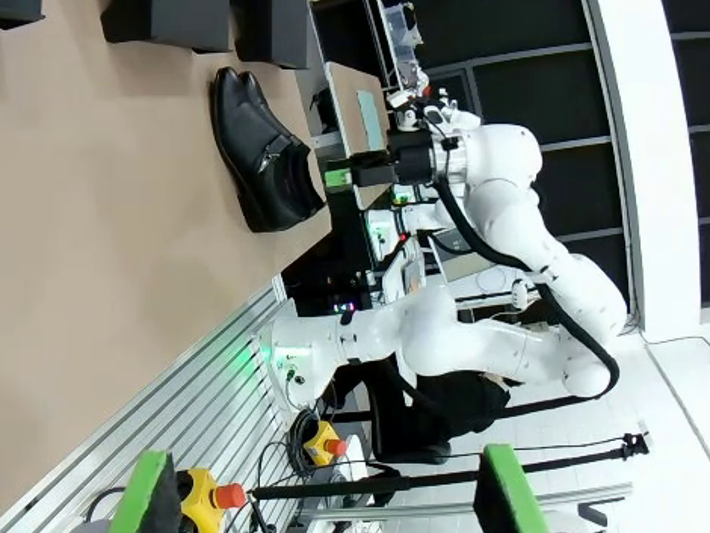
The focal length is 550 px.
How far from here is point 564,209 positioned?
417.9 cm

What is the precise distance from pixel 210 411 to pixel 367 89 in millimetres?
2172

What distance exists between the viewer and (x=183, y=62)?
2.389 feet

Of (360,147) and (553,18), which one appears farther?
(553,18)

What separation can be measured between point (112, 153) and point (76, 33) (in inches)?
5.59

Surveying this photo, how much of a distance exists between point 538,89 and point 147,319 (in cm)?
405.4

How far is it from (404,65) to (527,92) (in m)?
0.990

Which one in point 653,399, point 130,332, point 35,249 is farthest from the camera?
point 653,399

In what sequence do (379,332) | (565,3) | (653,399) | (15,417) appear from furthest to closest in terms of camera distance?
(565,3), (653,399), (379,332), (15,417)

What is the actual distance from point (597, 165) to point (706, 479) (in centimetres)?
256.0

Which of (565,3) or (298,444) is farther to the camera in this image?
(565,3)

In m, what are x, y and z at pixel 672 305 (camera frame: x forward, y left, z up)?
(3.762, -2.473, -0.262)

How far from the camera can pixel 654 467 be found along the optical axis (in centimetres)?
244.2

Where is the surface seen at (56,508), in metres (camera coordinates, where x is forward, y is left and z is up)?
(0.518, 0.341, -0.272)

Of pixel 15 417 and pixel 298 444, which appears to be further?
pixel 298 444

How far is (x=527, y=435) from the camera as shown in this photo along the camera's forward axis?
10.138 ft

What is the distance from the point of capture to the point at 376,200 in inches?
99.75

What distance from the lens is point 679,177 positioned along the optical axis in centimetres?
354.0

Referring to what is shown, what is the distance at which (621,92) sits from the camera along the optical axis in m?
3.526

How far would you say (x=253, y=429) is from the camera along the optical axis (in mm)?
1017

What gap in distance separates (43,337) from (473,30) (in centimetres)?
424.7

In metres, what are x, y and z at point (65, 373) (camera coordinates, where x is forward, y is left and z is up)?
(0.428, 0.253, -0.091)

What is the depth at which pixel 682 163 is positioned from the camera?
350.7 cm
